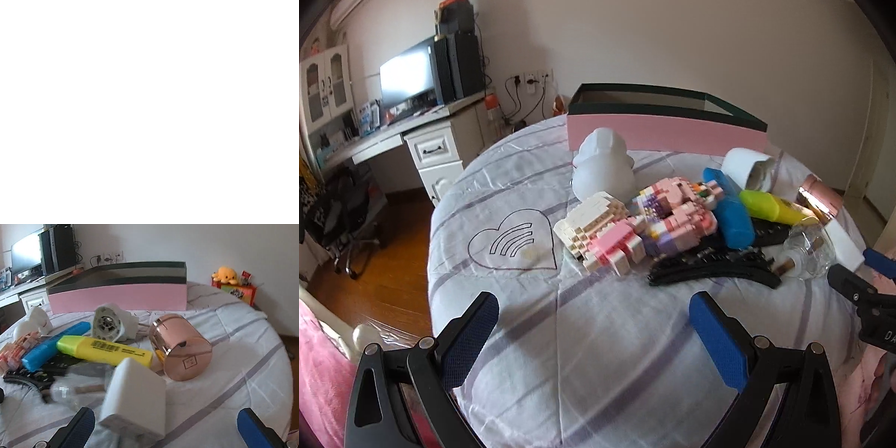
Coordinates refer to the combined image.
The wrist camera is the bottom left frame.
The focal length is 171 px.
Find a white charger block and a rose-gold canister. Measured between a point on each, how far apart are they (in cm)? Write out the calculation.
White charger block: at (135, 401), depth ≈ 9.7 cm
Rose-gold canister: at (182, 349), depth ≈ 13.8 cm
Gap in the image plane ≈ 4.6 cm
Depth gap = 13.8 − 9.7 = 4.1 cm
Distance = √(gap in the image plane² + depth gap²) = √(4.6² + 4.1²) = 6.2 cm
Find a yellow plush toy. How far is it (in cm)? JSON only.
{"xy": [225, 274], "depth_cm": 104.3}
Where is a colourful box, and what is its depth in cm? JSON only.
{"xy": [240, 292], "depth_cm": 109.1}
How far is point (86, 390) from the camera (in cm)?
12.9
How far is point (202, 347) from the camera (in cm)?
14.2
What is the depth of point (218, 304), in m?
0.298
